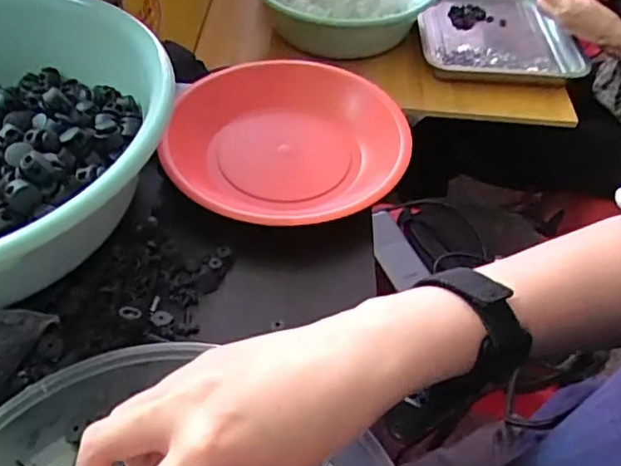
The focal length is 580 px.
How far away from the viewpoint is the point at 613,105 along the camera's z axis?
1.08 meters

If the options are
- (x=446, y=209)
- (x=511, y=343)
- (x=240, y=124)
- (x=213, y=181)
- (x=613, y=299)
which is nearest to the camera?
(x=511, y=343)

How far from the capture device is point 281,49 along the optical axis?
1043mm

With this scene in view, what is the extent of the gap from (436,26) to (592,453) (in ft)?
3.35

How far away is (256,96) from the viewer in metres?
0.52

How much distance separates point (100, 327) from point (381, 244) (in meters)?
0.44

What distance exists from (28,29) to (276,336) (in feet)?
1.14

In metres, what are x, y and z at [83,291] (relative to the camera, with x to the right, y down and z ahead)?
(-0.145, 0.037, 0.365)

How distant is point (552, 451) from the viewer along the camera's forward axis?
26.0 cm

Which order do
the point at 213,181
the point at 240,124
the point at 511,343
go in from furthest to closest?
the point at 240,124, the point at 213,181, the point at 511,343

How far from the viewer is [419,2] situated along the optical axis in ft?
3.05

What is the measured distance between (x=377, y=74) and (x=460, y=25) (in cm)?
23.9

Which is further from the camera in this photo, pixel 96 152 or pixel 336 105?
pixel 336 105

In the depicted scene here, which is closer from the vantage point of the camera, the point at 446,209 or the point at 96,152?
the point at 96,152

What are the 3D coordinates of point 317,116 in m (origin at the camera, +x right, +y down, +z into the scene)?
(0.006, -0.104, 0.510)

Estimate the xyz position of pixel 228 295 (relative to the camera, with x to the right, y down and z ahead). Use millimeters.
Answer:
(-56, 42, 390)

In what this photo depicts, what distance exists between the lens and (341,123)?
49.6cm

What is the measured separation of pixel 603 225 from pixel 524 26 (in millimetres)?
883

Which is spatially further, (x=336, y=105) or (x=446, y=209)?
(x=446, y=209)

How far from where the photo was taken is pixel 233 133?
48.8 centimetres

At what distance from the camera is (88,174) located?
1.101 ft

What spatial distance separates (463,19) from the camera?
1098 mm

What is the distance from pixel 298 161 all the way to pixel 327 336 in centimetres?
22.9
